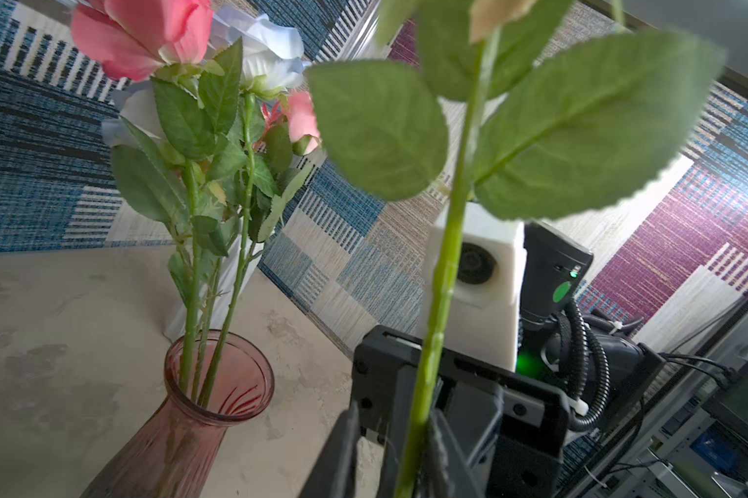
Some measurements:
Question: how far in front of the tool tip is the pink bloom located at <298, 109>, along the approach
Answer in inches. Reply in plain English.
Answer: 11.1 inches more.

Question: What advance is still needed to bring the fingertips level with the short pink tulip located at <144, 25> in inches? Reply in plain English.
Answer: Estimated 6.1 inches.

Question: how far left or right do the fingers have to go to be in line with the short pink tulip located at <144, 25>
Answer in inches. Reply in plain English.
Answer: Close to 5.6 inches left.

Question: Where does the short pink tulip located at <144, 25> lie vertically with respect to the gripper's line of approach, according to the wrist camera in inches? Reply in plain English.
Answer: Should be 4.2 inches up.

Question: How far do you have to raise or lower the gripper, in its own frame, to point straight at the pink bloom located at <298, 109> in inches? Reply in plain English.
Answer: Looks like 1.9 inches up.

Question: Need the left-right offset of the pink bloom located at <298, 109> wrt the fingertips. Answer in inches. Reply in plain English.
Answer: 3.8 inches left, approximately.

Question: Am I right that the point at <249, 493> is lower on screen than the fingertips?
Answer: Yes.

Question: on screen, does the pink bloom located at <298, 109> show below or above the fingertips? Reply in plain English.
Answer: In the picture, the pink bloom located at <298, 109> is above the fingertips.

